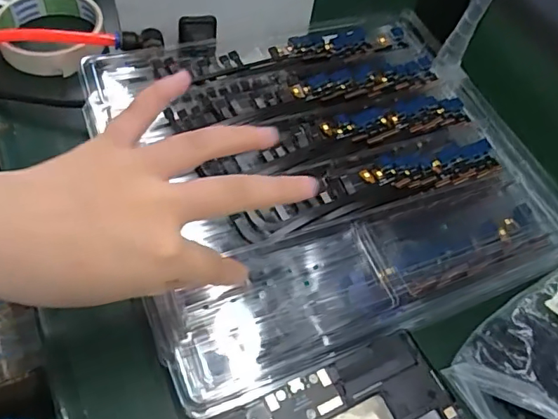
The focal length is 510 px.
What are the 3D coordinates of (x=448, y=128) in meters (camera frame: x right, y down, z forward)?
(0.117, -0.056, 0.358)

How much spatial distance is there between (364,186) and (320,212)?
0.124 ft

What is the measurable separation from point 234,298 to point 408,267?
10.6cm

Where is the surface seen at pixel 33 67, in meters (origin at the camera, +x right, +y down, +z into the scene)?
(-0.198, -0.115, 0.402)

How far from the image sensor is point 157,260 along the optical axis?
21.6 cm

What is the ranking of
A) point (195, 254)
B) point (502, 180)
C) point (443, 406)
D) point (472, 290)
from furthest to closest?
point (502, 180) → point (472, 290) → point (443, 406) → point (195, 254)

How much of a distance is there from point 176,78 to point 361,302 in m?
0.158

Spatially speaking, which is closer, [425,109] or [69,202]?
[69,202]

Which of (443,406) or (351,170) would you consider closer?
(443,406)

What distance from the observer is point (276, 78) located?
1.195ft

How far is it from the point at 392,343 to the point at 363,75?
0.648ft

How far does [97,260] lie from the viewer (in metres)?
0.209

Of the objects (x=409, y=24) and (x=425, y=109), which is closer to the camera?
(x=425, y=109)

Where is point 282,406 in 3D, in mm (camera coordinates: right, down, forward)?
(2, 100, 254)

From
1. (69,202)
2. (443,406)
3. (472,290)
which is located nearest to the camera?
(69,202)

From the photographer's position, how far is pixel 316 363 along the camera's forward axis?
271mm

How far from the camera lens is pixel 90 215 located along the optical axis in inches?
8.06

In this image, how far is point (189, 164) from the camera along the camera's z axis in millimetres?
232

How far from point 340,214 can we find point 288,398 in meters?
0.112

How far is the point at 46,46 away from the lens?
386 mm

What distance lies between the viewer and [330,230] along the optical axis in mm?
304

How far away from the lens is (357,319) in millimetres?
285

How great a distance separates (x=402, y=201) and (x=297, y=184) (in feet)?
0.335
